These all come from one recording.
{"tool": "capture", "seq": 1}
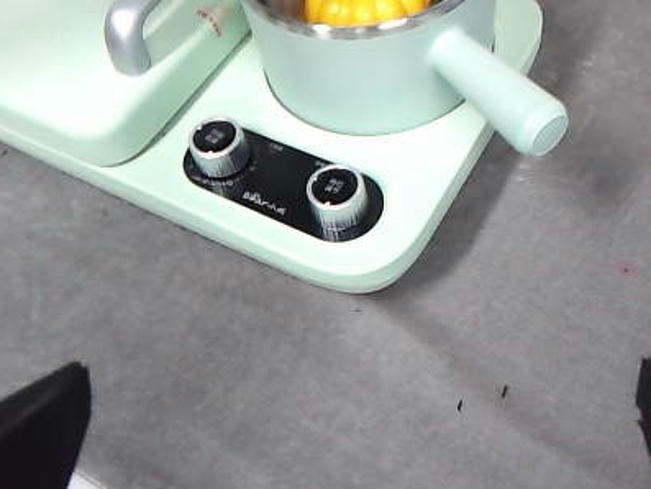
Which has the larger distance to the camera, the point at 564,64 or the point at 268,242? The point at 564,64.
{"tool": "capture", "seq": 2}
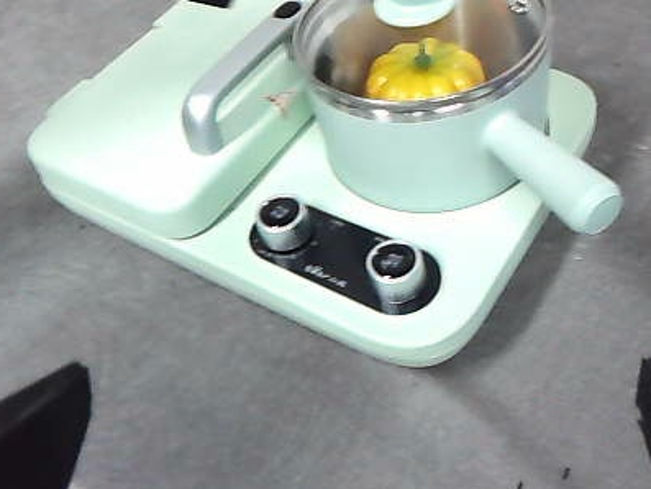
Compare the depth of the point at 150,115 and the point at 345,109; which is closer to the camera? The point at 345,109.
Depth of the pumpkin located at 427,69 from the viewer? 48.2cm.
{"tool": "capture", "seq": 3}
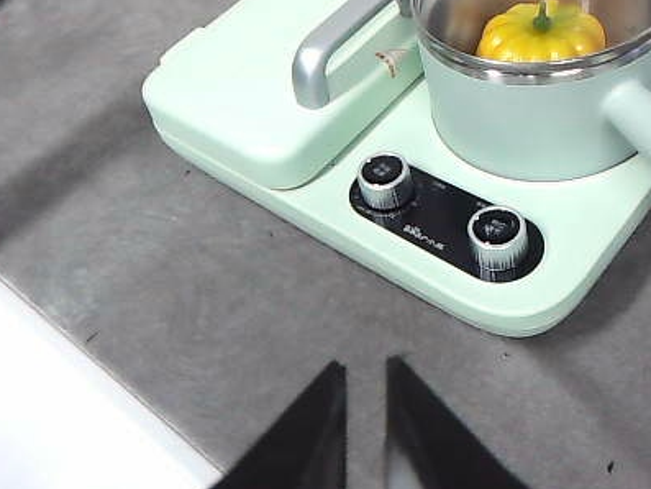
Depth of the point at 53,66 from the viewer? 75.6cm.
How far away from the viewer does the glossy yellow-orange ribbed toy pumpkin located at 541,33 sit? 46.0cm.
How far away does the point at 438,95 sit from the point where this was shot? 45.9cm.
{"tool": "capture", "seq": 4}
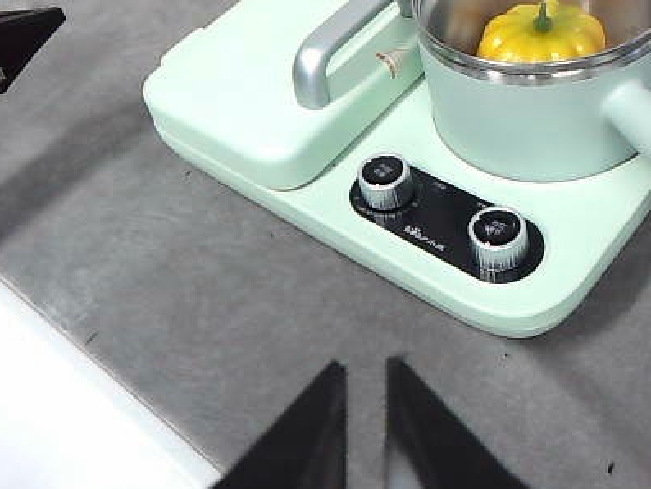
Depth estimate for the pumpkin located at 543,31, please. 46.1cm.
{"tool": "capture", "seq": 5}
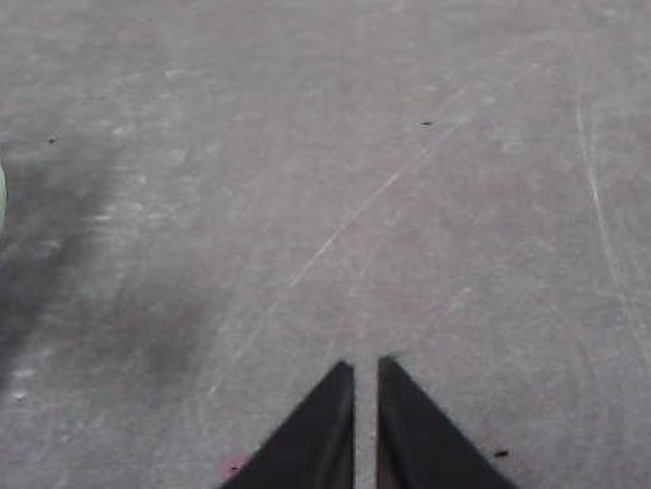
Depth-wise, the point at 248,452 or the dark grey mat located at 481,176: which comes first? The point at 248,452.
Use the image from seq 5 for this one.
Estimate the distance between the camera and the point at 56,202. 39.5cm.
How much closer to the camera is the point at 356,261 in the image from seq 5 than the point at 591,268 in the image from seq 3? 6.3cm.
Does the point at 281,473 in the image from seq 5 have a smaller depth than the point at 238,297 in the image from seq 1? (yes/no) Yes.
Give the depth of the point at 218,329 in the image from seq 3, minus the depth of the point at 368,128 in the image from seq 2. 7.8cm.
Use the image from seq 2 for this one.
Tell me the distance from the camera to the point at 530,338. 46.1cm.
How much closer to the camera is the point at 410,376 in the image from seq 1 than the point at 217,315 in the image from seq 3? 9.0cm.
